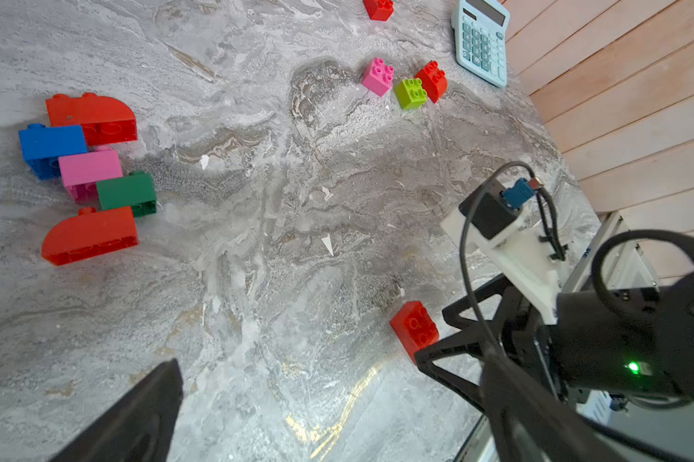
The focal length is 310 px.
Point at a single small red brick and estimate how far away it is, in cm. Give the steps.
Position in the image: (415, 329)
Opposite edges: (400, 339), (432, 320)
Span in pixels = sqrt((432 - 400)^2 + (339 - 320)^2) = 37 px
Physical span ≈ 3.6 cm
Distance = focal length * physical span / span in pixels = 310 * 3.6 / 37 = 30.2 cm
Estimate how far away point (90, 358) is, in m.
0.20
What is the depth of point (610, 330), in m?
0.19
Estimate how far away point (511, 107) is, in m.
0.55
